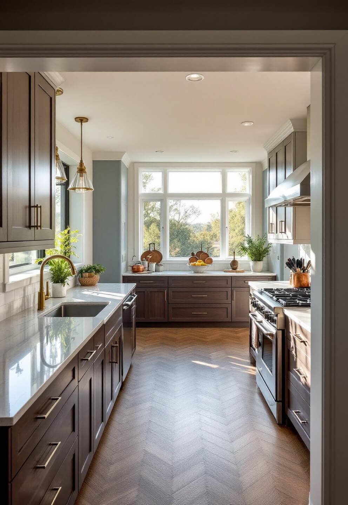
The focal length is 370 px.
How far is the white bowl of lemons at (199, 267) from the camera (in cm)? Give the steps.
Endpoints: (187, 265), (208, 265)
Physical size ≈ 34.3 cm
Apparent size = 208 - 187 = 21 px
Distance = focal length * physical size / apparent size = 370 * 34.3 / 21 = 604.3 cm
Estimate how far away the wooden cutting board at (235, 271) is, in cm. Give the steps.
Endpoints: (223, 270), (245, 270)
Physical size ≈ 35.7 cm
Apparent size = 245 - 223 = 22 px
Distance = focal length * physical size / apparent size = 370 * 35.7 / 22 = 600.4 cm
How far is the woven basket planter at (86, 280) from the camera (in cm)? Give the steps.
Endpoints: (79, 282), (98, 279)
Physical size ≈ 22.3 cm
Apparent size = sqrt((98 - 79)^2 + (282 - 279)^2) = 19 px
Distance = focal length * physical size / apparent size = 370 * 22.3 / 19 = 434.3 cm
